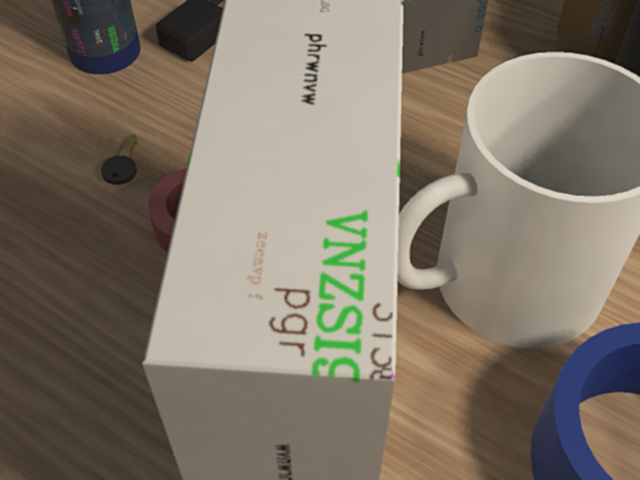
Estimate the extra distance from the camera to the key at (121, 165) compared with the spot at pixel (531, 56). 4.3 in.
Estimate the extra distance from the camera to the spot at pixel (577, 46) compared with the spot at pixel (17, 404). 5.6 in.
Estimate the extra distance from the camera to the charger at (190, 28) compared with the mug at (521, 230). 7.3 in.
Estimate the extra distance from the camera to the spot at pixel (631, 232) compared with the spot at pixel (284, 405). 6.0 in.
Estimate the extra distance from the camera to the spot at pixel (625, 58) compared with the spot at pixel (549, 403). 4.8 in.
